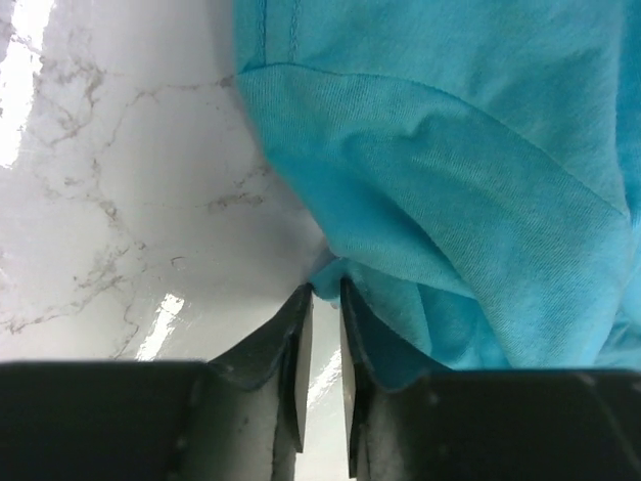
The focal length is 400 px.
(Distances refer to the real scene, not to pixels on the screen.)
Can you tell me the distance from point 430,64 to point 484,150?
0.03 metres

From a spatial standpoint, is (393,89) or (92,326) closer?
(393,89)

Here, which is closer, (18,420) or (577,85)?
(18,420)

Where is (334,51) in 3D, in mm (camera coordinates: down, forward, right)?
(-45, 95, 3)

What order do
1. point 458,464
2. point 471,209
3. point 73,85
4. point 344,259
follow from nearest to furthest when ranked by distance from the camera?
point 458,464 → point 73,85 → point 471,209 → point 344,259

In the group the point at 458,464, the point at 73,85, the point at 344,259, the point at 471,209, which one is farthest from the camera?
the point at 344,259

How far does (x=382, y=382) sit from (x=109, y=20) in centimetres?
9.1

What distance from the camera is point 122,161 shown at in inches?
4.04

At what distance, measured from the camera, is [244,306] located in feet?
0.48

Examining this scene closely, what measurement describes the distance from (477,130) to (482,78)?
1.3cm

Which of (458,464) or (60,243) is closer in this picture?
(458,464)

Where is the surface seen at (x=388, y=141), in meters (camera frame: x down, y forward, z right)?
(-0.027, 0.111, 0.019)

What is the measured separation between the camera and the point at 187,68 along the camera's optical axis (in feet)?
0.31

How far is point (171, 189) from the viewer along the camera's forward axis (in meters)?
0.11

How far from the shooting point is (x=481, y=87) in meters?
0.10

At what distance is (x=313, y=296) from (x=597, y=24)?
0.12m

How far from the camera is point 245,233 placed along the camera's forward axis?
0.13 m

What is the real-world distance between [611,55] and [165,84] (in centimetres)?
10.6

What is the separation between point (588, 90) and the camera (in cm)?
9.4

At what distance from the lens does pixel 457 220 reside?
4.49 inches

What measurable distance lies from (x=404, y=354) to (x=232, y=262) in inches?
2.72

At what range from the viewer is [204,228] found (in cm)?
12.2

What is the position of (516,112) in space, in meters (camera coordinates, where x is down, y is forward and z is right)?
(-0.033, 0.101, 0.050)
